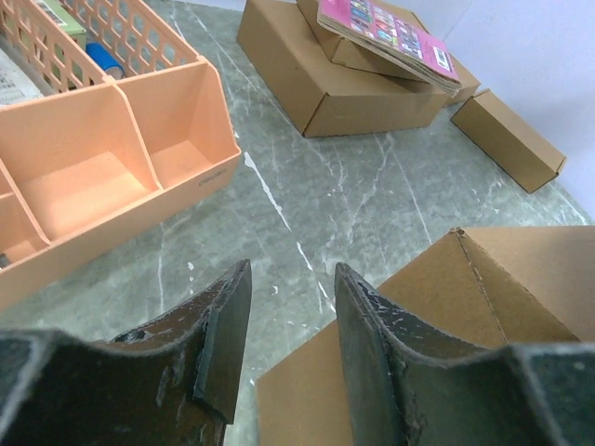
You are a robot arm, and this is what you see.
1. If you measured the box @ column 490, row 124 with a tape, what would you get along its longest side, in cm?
17.8 cm
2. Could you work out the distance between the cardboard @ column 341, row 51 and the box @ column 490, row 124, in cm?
30.9 cm
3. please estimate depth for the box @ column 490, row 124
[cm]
58.4 cm
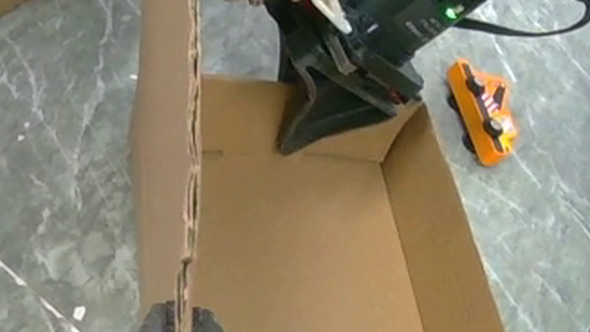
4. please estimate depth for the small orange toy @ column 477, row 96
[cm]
52.7 cm
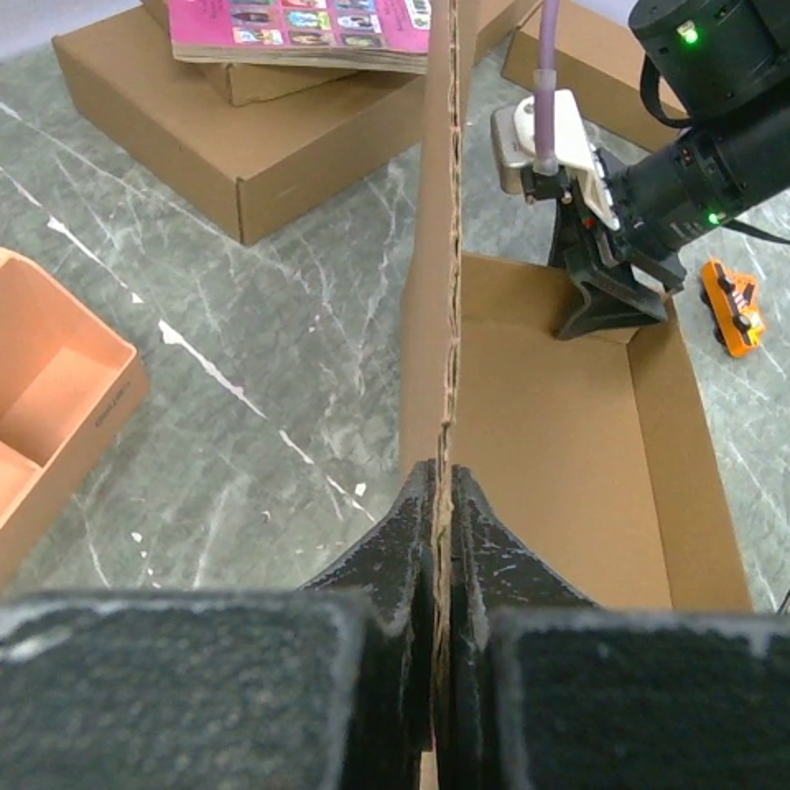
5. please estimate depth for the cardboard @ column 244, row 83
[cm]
43.8 cm
